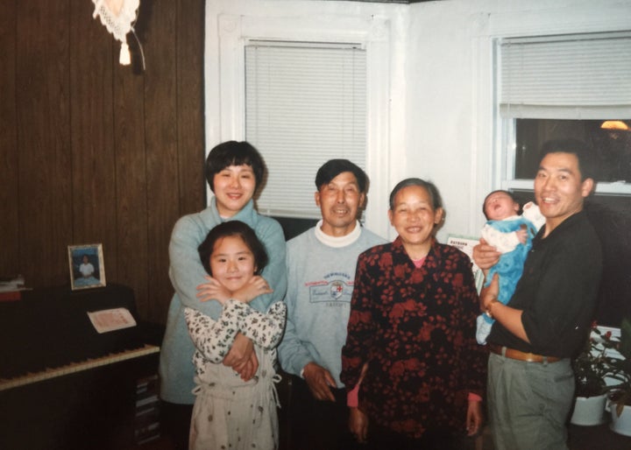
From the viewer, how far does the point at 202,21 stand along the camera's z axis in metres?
2.66

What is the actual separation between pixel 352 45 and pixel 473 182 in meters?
1.06

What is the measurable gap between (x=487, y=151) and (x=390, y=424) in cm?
154

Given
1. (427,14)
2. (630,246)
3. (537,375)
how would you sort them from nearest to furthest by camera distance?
(537,375) < (630,246) < (427,14)

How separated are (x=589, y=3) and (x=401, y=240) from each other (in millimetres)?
1591

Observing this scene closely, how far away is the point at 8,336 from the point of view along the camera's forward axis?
1831 millimetres

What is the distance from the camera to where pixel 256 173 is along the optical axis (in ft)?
6.50

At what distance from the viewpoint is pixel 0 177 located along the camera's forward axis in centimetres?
203

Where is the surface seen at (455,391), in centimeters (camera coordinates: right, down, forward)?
(52, 62, 168)

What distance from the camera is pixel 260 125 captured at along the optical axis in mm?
2732

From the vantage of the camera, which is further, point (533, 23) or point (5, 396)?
point (533, 23)

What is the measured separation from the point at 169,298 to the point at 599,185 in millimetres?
2432

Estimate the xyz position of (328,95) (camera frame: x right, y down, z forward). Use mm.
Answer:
(76, -772, 2701)

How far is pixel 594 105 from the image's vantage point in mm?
2275

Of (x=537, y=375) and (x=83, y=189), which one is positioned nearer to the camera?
(x=537, y=375)

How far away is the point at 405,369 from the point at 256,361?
0.58 meters

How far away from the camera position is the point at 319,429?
1945 millimetres

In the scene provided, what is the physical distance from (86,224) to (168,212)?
45cm

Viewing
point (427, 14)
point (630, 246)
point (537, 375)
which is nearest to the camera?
point (537, 375)

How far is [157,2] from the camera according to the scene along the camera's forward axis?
8.26ft

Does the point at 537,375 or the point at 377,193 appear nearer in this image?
the point at 537,375

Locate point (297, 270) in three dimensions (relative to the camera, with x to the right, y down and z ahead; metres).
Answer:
(-0.08, 0.21, 2.02)

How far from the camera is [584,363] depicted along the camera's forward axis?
2.26 meters
